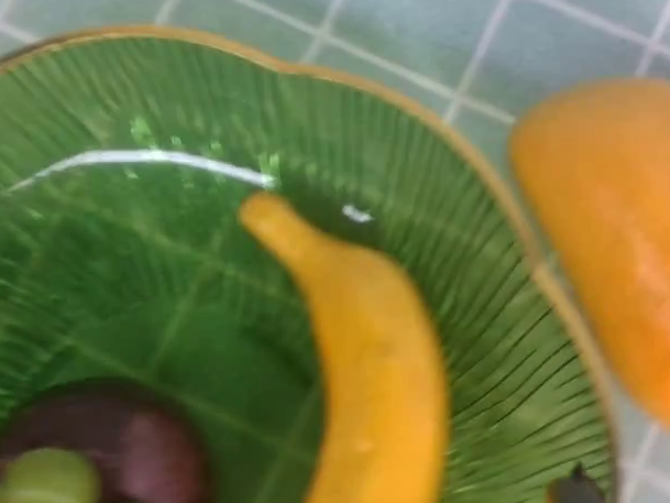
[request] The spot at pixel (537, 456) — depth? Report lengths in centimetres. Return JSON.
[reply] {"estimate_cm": 26.0}
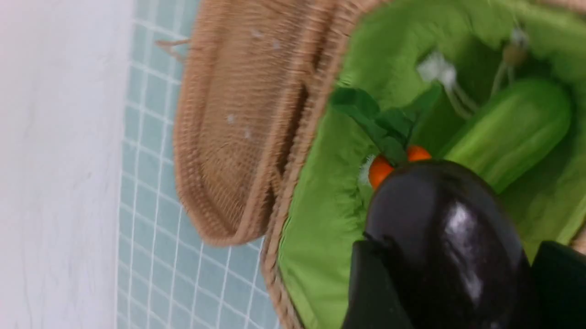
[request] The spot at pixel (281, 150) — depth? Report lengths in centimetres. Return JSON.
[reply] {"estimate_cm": 26.3}
